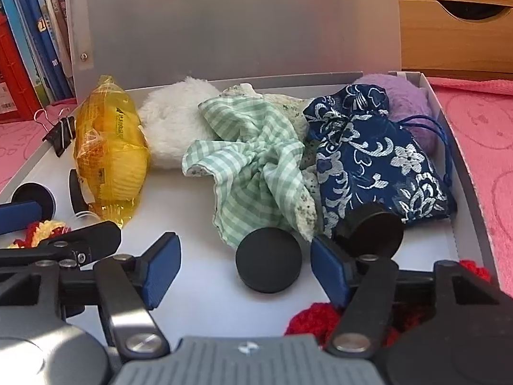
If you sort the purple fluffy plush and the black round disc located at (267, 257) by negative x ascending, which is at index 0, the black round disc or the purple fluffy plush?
The purple fluffy plush
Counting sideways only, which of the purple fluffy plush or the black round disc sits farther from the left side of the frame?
The purple fluffy plush
